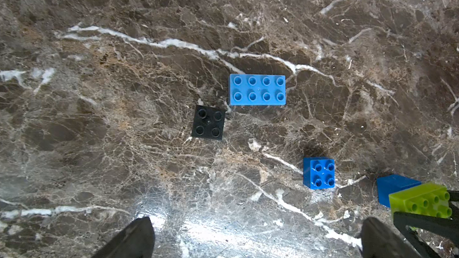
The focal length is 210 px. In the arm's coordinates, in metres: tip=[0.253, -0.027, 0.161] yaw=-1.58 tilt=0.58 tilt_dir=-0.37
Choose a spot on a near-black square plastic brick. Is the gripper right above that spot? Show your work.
Near-black square plastic brick: at (209, 117)
Where the gripper would land: (223, 165)
Gap right in the image: about -0.017 m
Gap up in the image: about 0.051 m
Image right, in the arm's axes = (cos(yaw), sin(yaw)) = (cos(-1.58), sin(-1.58)) = (-0.009, -1.000)
Image up, in the arm's axes = (-sin(yaw), cos(yaw)) = (1.000, -0.009)
Move = gap right * image right + gap up * image up = -0.017 * (-0.009, -1.000) + 0.051 * (1.000, -0.009) = (0.051, 0.017) m
Goal = tip + move = (0.253, -0.027) + (0.051, 0.017) = (0.304, -0.010) m
Distance to move = sqrt(0.051^2 + 0.017^2) = 0.054 m
Lined up (within 0.02 m)? 0.054 >= 0.02, so no
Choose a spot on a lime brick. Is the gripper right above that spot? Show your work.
Lime brick: at (423, 199)
Where the gripper would land: (223, 165)
Gap right in the image: about 0.206 m
Gap up in the image: about -0.031 m
Image right, in the arm's axes = (cos(yaw), sin(yaw)) = (cos(-1.58), sin(-1.58)) = (-0.009, -1.000)
Image up, in the arm's axes = (-sin(yaw), cos(yaw)) = (1.000, -0.009)
Move = gap right * image right + gap up * image up = 0.206 * (-0.009, -1.000) + (-0.031) * (1.000, -0.009) = (-0.033, -0.206) m
Goal = tip + move = (0.253, -0.027) + (-0.033, -0.206) = (0.220, -0.233) m
Distance to move = sqrt((-0.033)^2 + (-0.206)^2) = 0.209 m
Lined up (within 0.02 m)? 0.209 >= 0.02, so no
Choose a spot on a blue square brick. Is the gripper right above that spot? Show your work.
Blue square brick: at (394, 183)
Where the gripper would land: (223, 165)
Gap right in the image: about 0.210 m
Gap up in the image: about -0.025 m
Image right, in the arm's axes = (cos(yaw), sin(yaw)) = (cos(-1.58), sin(-1.58)) = (-0.009, -1.000)
Image up, in the arm's axes = (-sin(yaw), cos(yaw)) = (1.000, -0.009)
Move = gap right * image right + gap up * image up = 0.210 * (-0.009, -1.000) + (-0.025) * (1.000, -0.009) = (-0.027, -0.210) m
Goal = tip + move = (0.253, -0.027) + (-0.027, -0.210) = (0.226, -0.237) m
Distance to move = sqrt((-0.027)^2 + (-0.210)^2) = 0.212 m
Lined up (within 0.02 m)? 0.212 >= 0.02, so no
